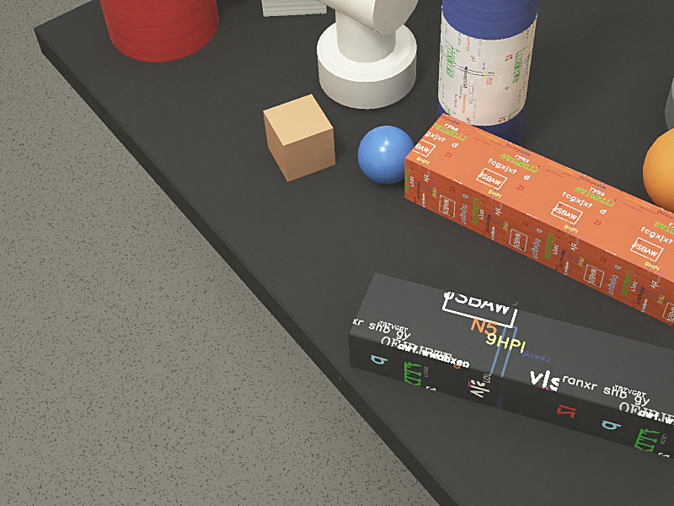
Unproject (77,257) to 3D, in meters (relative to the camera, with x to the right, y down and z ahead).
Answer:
(-0.365, 0.007, 1.483)

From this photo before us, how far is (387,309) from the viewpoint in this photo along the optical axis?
2.044ft

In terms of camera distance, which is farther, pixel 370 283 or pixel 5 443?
pixel 5 443

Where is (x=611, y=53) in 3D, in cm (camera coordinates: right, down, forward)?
(20.9, -15.2, 80.3)

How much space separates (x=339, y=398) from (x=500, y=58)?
0.740 metres

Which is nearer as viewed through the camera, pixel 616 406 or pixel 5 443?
pixel 616 406

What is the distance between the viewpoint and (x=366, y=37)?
2.423 feet

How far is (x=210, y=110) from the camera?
784 mm

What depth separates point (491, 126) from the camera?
709 millimetres

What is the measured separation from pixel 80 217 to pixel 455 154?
952mm

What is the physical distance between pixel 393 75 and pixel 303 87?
0.254 ft

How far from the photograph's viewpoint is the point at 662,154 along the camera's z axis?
673 millimetres

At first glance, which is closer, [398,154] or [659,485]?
[659,485]

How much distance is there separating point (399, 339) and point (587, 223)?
143mm

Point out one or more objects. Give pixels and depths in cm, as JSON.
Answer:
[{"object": "ball", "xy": [384, 154], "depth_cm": 70.2}, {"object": "cube", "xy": [300, 137], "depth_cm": 71.2}]

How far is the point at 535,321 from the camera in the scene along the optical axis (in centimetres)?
61.3

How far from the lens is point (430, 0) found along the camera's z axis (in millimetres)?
850

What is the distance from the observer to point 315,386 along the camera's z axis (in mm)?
1339
